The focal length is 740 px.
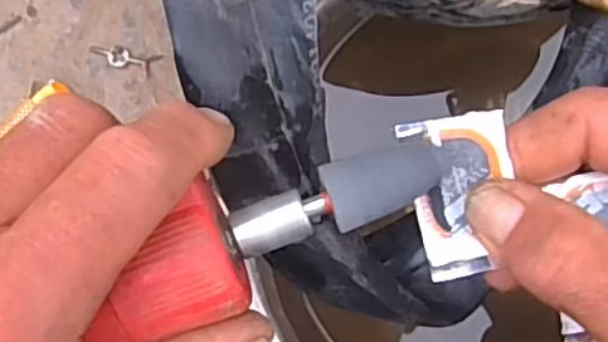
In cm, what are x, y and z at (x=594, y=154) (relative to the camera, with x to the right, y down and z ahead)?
(7.8, -0.5, 19.8)

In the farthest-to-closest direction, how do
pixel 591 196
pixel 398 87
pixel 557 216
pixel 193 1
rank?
pixel 398 87, pixel 193 1, pixel 591 196, pixel 557 216

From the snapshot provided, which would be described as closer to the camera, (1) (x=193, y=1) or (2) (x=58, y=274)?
(2) (x=58, y=274)

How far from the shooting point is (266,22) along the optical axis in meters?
0.262

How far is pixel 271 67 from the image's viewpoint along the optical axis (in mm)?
263

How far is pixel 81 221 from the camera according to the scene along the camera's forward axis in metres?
0.158

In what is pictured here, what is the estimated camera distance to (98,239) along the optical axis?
6.27 inches

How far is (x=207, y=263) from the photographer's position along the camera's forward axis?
0.618 ft

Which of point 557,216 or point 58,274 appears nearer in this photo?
point 58,274

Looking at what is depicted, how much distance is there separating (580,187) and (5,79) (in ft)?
1.850

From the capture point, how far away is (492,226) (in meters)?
0.200

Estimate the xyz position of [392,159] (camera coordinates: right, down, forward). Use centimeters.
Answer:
(2.4, -0.3, 20.1)

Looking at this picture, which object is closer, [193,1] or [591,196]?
[591,196]

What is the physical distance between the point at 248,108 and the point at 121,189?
100 mm

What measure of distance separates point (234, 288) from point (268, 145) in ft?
0.269

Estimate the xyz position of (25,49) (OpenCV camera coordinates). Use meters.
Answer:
(-0.246, -0.107, 0.652)

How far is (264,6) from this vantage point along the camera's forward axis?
263 mm

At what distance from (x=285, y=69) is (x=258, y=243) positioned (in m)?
0.088

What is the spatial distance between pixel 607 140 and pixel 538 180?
0.90 inches

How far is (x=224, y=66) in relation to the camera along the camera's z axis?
0.827 ft

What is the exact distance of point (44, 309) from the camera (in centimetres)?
15.1

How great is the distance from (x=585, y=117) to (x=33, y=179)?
0.141 metres

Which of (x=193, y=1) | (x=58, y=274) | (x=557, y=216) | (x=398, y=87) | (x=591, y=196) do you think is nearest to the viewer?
(x=58, y=274)
